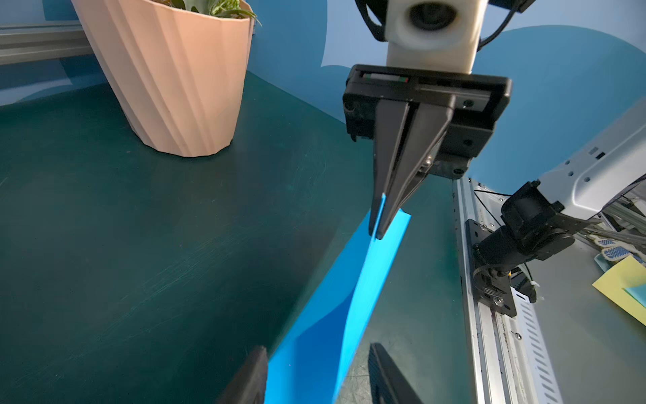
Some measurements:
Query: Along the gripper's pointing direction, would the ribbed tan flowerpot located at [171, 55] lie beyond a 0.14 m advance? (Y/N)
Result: Y.
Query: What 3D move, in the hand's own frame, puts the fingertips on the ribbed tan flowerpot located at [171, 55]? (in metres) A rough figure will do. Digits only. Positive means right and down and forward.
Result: (-0.16, -0.12, 0.22)
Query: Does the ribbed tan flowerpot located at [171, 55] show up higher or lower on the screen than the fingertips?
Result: Higher.
